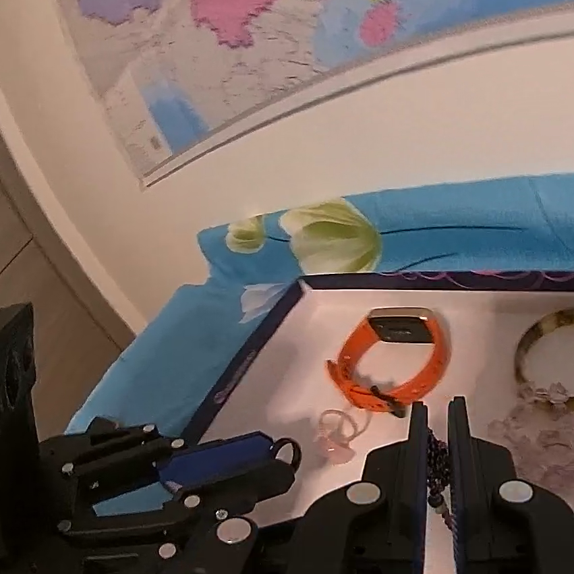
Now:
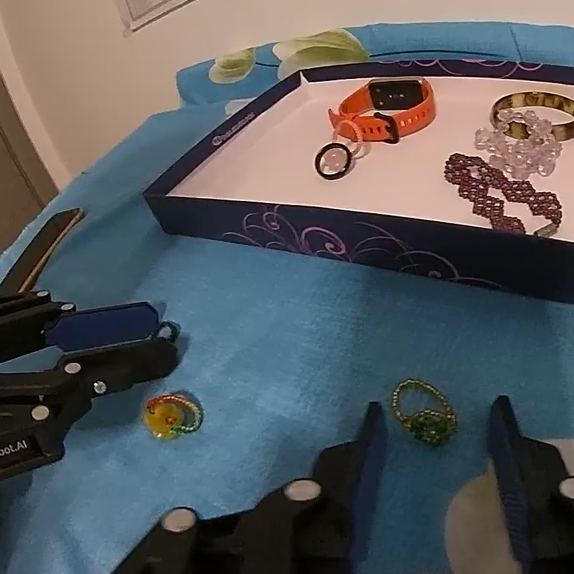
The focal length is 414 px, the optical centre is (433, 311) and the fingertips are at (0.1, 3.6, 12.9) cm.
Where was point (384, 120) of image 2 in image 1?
[383, 399]
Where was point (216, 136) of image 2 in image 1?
[218, 392]
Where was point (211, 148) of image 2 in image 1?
[215, 407]
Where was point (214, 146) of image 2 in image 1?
[217, 404]
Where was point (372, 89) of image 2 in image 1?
[374, 324]
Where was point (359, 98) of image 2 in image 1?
[362, 336]
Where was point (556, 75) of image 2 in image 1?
out of view
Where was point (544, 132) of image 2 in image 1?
out of view
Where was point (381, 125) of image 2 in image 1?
[382, 403]
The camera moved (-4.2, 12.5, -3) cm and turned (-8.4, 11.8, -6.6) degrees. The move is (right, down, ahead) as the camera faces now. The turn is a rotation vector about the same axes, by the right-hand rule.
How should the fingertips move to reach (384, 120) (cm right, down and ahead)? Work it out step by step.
Same point in image 1: (383, 399)
Lens distortion: too large to triangulate
Estimated depth ≈ 23.1 cm
Right of the camera ≈ -3.0 cm
Down from the camera ≈ -11.6 cm
Offset = (right, down, depth) − fingertips = (-3.0, -11.6, 23.1) − (0.1, 3.6, 12.9) = (-3.1, -15.2, 10.2) cm
Between the fingers? no
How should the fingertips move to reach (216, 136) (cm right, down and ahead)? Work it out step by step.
Same point in image 1: (218, 392)
Lens distortion: too large to triangulate
Estimated depth ≈ 24.6 cm
Right of the camera ≈ -15.4 cm
Down from the camera ≈ -12.4 cm
Offset = (right, down, depth) − fingertips = (-15.4, -12.4, 24.6) − (0.1, 3.6, 12.9) = (-15.5, -16.0, 11.7) cm
Between the fingers? no
